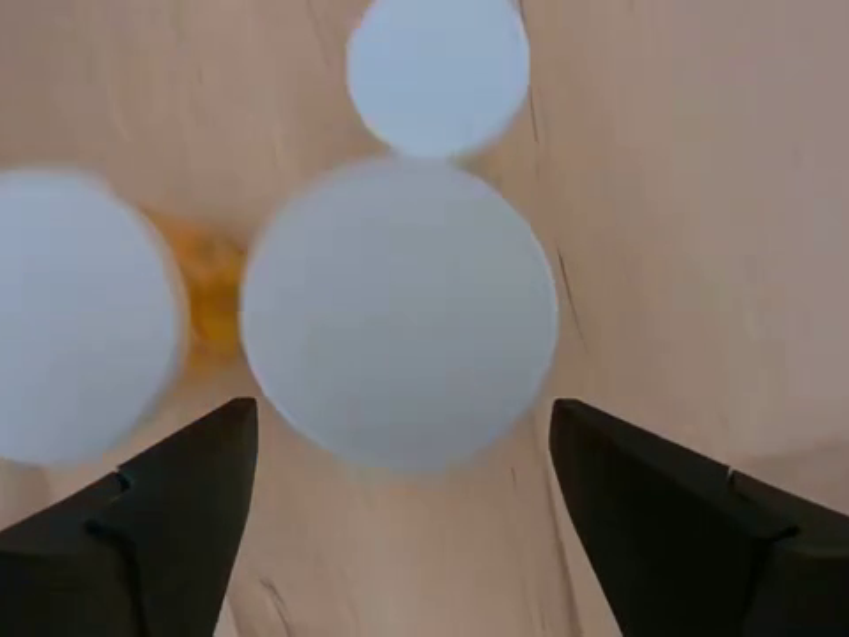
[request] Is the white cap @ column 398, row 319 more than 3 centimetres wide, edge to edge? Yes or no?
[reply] Yes
